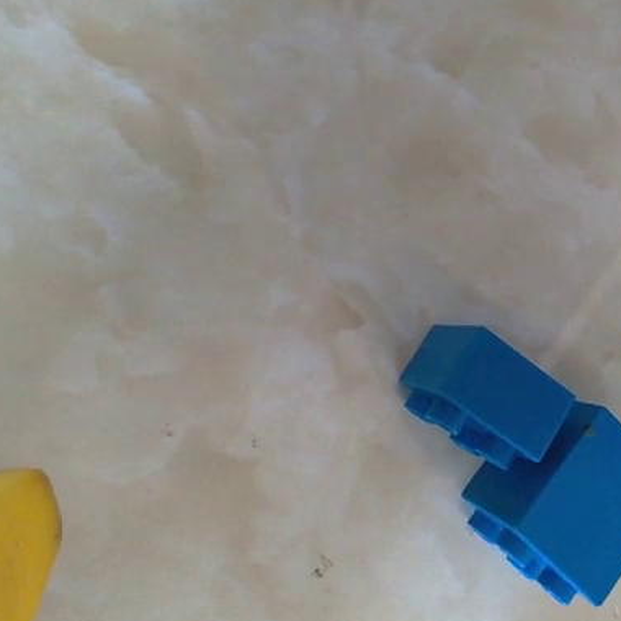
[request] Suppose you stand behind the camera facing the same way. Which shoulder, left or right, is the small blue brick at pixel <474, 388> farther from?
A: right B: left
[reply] B: left
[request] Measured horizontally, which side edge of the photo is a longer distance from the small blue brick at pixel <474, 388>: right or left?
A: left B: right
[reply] A: left
